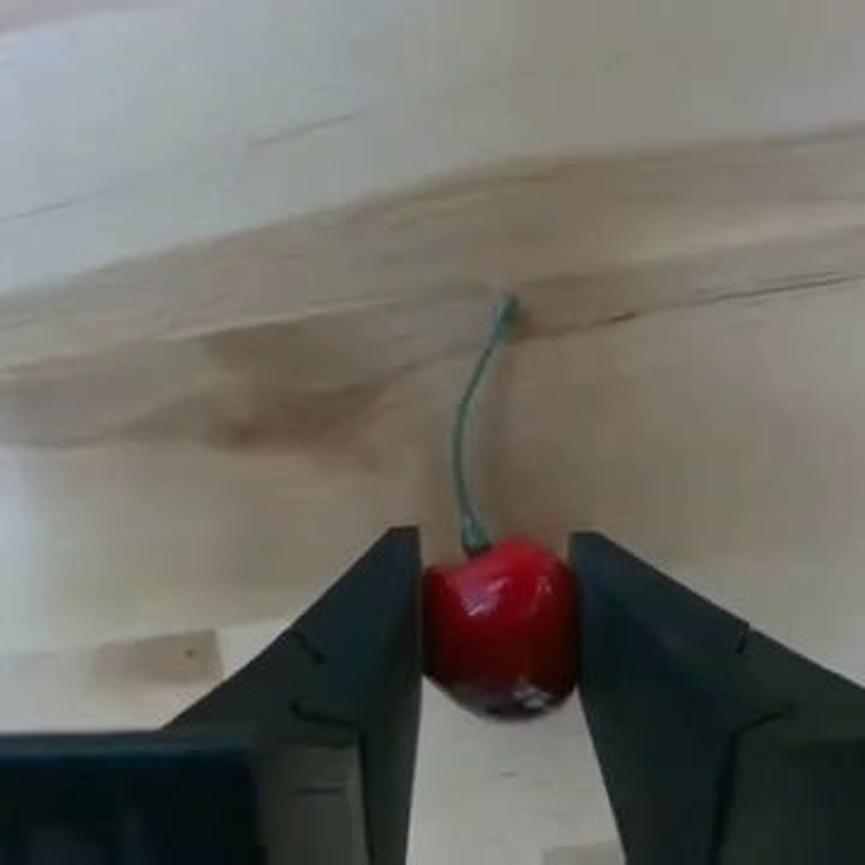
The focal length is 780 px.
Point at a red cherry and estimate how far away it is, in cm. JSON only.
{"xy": [503, 661], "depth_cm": 9.4}
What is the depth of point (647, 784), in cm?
7.8
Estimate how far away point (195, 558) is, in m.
0.121
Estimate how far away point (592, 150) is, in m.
0.105
